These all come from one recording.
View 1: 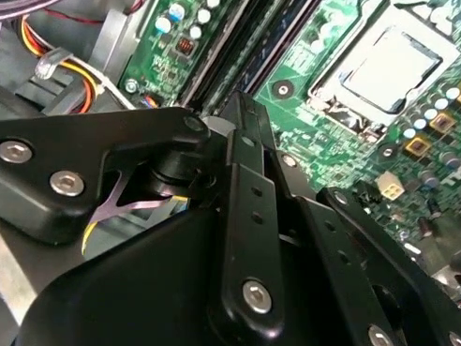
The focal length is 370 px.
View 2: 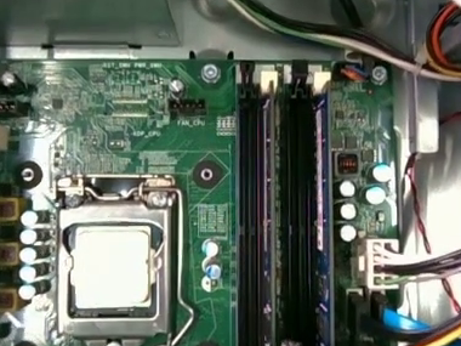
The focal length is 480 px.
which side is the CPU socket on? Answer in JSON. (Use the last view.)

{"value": "left"}

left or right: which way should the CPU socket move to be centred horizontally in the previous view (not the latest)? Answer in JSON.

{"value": "left"}

